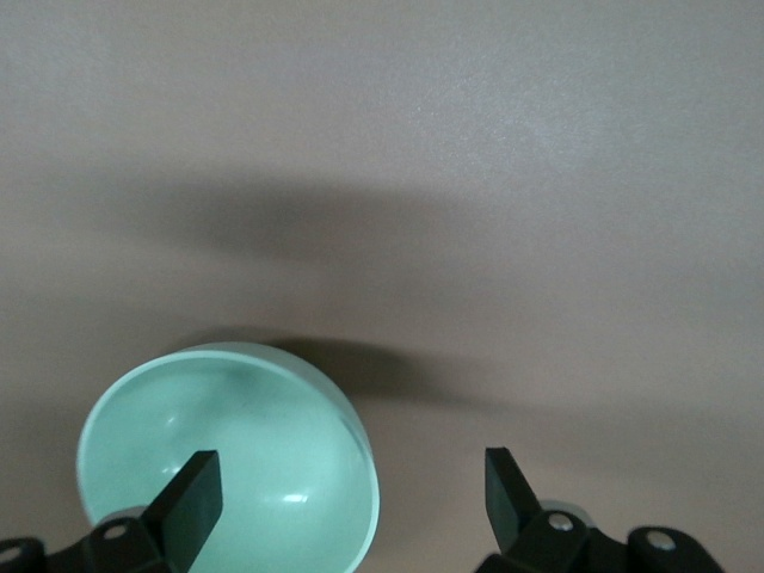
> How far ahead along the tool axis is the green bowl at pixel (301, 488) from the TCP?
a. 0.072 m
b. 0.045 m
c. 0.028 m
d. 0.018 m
a
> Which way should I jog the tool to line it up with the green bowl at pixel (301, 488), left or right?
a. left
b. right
a
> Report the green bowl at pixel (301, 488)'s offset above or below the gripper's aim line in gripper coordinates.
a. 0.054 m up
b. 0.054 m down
b
